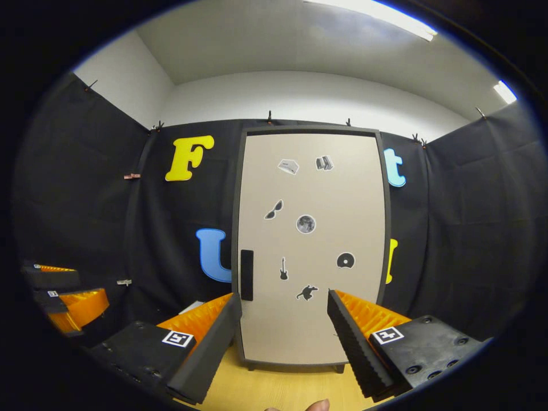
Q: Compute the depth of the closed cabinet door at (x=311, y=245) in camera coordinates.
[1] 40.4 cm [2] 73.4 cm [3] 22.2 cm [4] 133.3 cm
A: 1
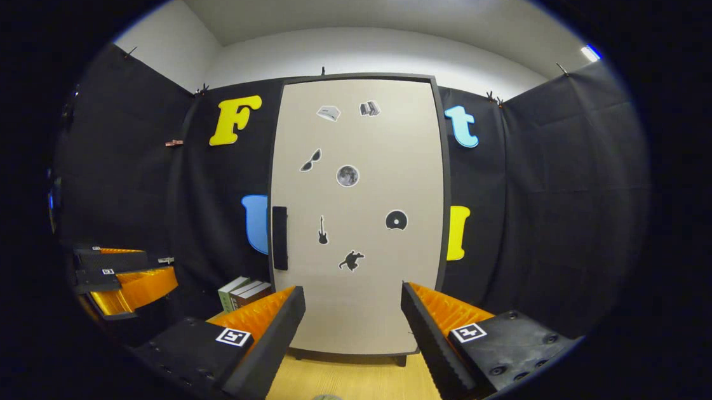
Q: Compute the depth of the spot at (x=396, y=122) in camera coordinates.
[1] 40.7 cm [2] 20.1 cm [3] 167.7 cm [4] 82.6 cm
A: 1
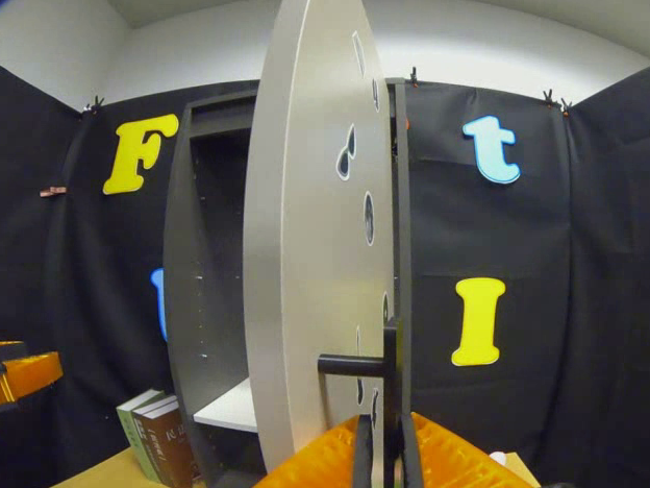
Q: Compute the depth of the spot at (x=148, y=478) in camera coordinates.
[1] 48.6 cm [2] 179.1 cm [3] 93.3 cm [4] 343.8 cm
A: 1
